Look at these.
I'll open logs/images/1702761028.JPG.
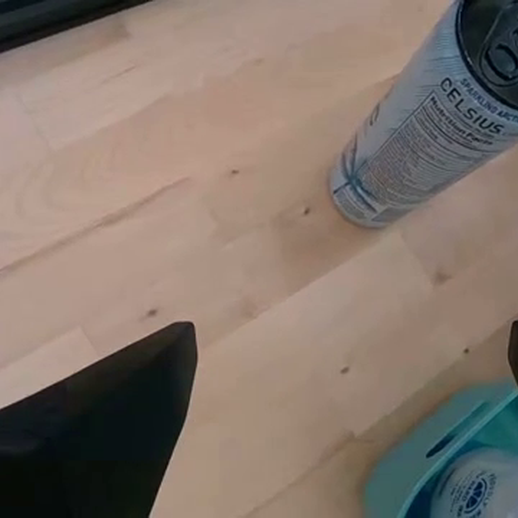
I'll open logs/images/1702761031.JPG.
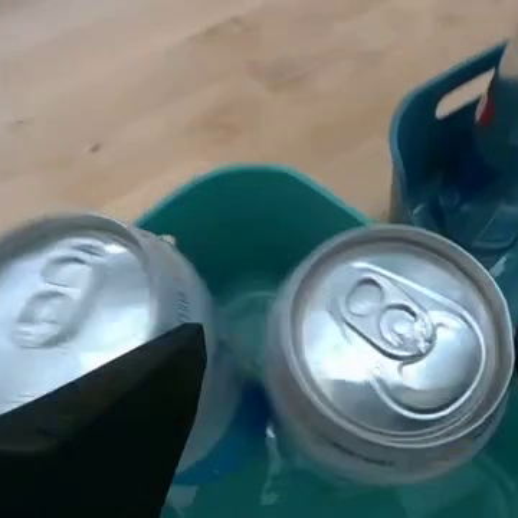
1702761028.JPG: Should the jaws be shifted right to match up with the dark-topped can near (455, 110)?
yes
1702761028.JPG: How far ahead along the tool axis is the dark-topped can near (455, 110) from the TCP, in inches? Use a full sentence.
Counting only the direction the gripper points, the dark-topped can near (455, 110) is ahead of the jaw tips by 3.3 inches.
